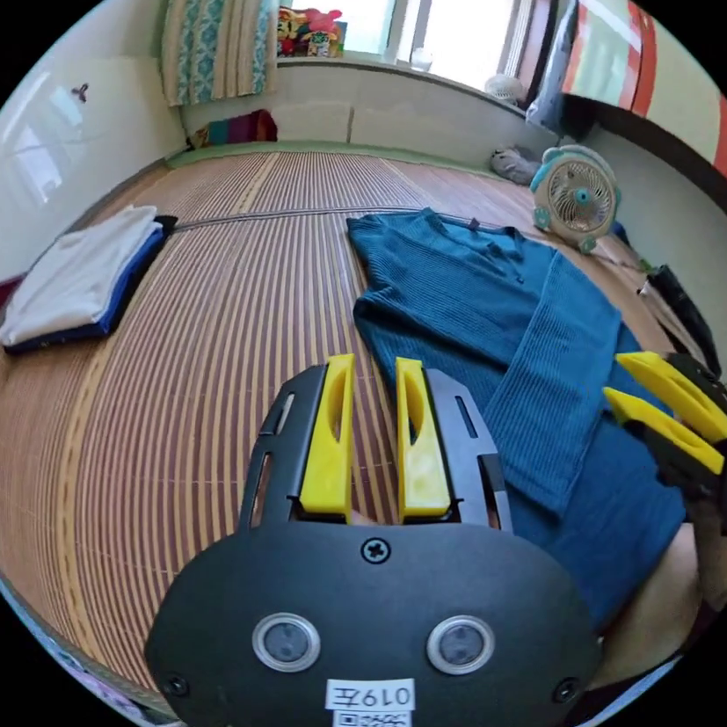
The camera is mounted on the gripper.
<question>Does the spot at x=550, y=212 or the spot at x=361, y=508 sit farther from the camera?</question>
<answer>The spot at x=550, y=212</answer>
<question>Does the spot at x=547, y=212 or the spot at x=470, y=170 sit farther from the camera?</question>
<answer>The spot at x=470, y=170</answer>
<question>How far does the camera sit from the spot at x=162, y=372?</question>
<answer>8.8 inches</answer>
